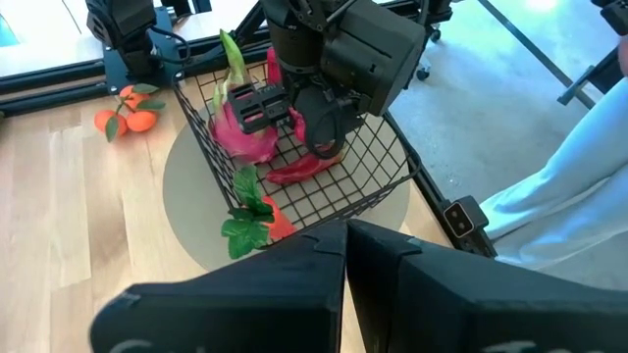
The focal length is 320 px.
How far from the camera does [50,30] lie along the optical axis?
4.351ft

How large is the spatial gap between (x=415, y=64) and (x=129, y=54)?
0.464 m

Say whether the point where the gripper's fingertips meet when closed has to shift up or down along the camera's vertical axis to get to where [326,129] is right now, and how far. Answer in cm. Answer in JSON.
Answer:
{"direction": "up", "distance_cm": 6.9}

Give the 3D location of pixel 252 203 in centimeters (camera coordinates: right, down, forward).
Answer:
(-5.9, 2.2, 29.4)

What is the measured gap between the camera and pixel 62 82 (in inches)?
21.79

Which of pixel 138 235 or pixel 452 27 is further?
pixel 452 27

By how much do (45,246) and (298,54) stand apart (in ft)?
1.385

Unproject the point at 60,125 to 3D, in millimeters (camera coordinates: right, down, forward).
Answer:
(-425, -91, 520)

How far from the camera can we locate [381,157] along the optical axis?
52.7 centimetres

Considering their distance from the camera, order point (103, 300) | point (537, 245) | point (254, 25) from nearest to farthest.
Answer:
point (103, 300), point (254, 25), point (537, 245)

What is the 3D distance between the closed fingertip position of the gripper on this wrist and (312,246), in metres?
0.038

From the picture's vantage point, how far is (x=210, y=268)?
419mm

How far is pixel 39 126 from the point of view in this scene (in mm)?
517

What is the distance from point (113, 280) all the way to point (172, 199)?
0.420ft

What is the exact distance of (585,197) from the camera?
849 mm

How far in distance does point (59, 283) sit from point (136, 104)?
0.903ft

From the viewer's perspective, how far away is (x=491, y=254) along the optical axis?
424mm

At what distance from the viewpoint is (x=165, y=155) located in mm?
505

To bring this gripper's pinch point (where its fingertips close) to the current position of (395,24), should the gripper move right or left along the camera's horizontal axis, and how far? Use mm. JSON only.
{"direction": "right", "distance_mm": 49}

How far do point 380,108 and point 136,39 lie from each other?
425mm

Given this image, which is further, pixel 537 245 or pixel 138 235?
pixel 537 245

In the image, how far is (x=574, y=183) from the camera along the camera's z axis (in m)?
0.850

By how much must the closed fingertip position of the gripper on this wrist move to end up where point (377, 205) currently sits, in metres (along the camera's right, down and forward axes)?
(0.082, 0.020, 0.375)

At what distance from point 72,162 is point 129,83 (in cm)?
15.5

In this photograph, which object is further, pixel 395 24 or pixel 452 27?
pixel 452 27

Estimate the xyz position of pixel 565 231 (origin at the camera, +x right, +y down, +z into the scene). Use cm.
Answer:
(68.6, 14.3, 86.6)

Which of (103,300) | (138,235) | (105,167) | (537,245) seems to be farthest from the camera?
(537,245)
